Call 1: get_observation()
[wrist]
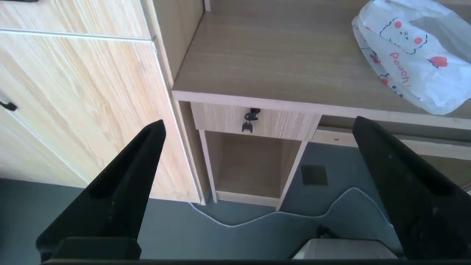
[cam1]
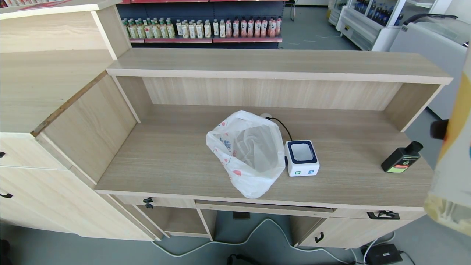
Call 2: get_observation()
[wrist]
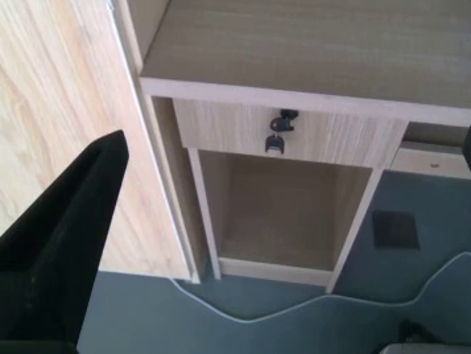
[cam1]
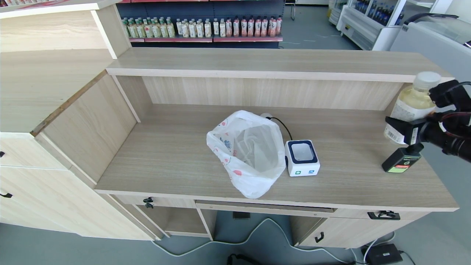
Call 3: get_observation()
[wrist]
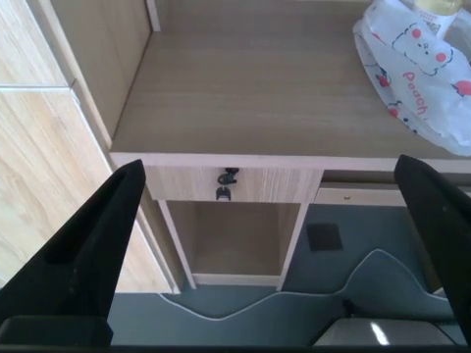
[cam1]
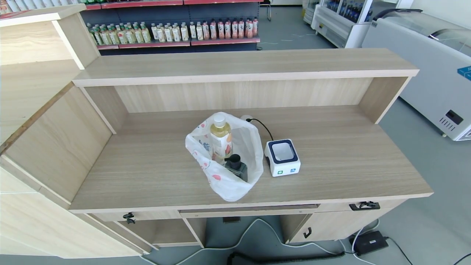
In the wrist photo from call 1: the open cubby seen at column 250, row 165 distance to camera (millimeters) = 1085
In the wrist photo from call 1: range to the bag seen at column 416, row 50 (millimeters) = 414
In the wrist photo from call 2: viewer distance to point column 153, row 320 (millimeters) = 1129
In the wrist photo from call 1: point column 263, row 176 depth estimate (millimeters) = 1055
